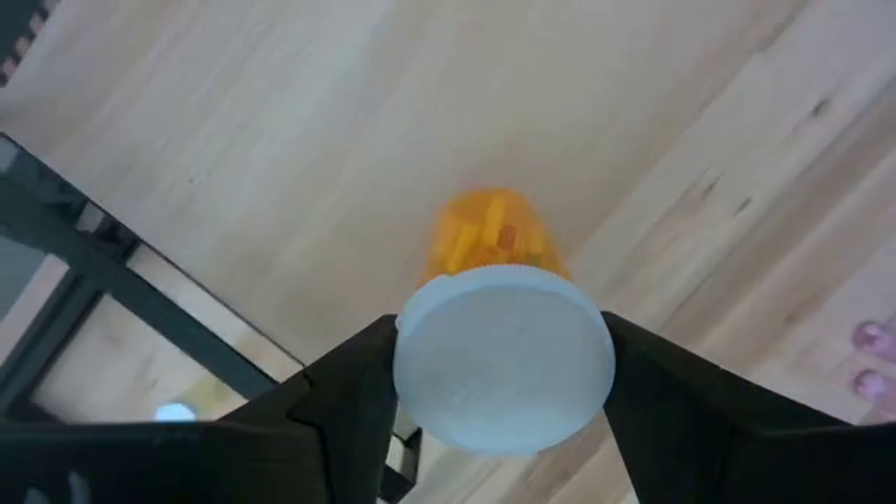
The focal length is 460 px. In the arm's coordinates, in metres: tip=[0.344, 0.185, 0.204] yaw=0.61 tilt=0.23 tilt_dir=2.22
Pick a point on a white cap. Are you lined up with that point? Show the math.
White cap: pixel (506, 357)
Spot straight below the gripper: (494, 335)
Gap right in the image ~ 0.001 m
Gap up in the image ~ 0.002 m
Image right, in the arm's axes = (cos(yaw), sin(yaw)) = (cos(0.61), sin(0.61)) = (0.820, 0.573)
Image up, in the arm's axes = (-sin(yaw), cos(yaw)) = (-0.573, 0.820)
Move = gap right * image right + gap up * image up = 0.001 * (0.820, 0.573) + 0.002 * (-0.573, 0.820) = (0.000, 0.002) m
New position = tip + move = (0.344, 0.185) + (0.000, 0.002) = (0.344, 0.187) m
Distance to move = sqrt(0.000**2 + 0.002**2) = 0.002 m
Lined up (within 0.02 m)? 0.002 < 0.02, so yes
